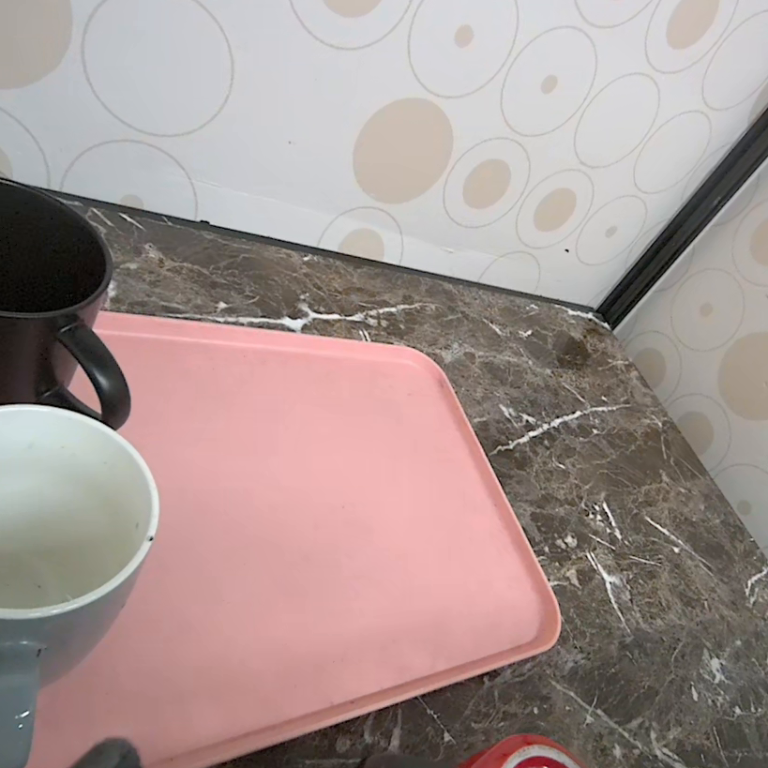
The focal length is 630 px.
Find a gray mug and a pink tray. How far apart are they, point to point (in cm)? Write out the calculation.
Gray mug: at (22, 494), depth: about 26.1 cm
Pink tray: at (341, 579), depth: about 39.1 cm
Difference in the image plane: about 12.7 cm
Depth difference = 39.1 - 26.1 = 13.0 cm
Total distance = sqrt(difference in the image plane^2 + depth difference^2) = sqrt(12.7^2 + 13.0^2) = 18.2 cm
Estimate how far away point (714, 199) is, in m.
0.822
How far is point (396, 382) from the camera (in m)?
0.537
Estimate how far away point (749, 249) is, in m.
0.808
